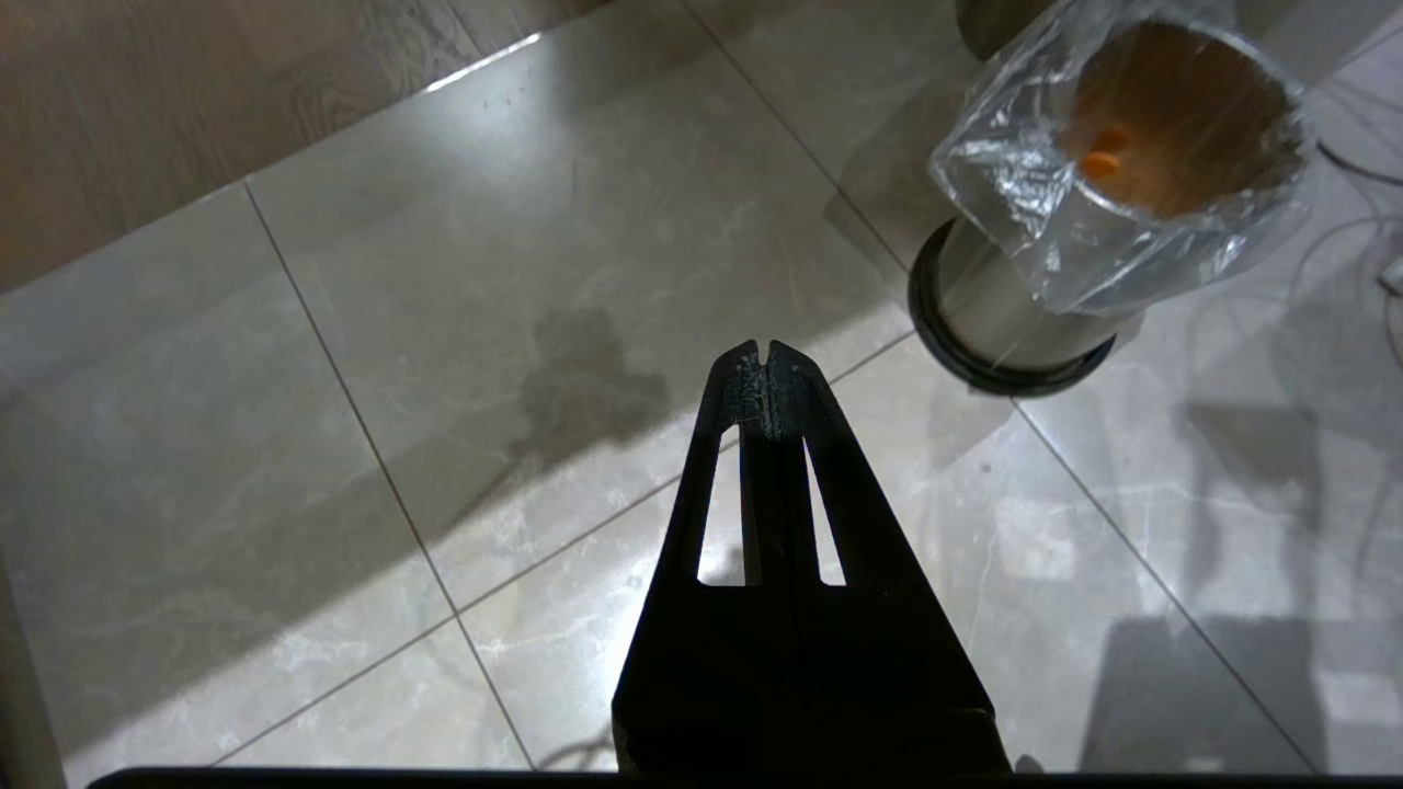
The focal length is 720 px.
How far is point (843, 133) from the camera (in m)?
0.900
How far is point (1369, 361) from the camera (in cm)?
78.3
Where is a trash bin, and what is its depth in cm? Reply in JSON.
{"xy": [1118, 162], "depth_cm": 67.3}
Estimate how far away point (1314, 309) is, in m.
0.803
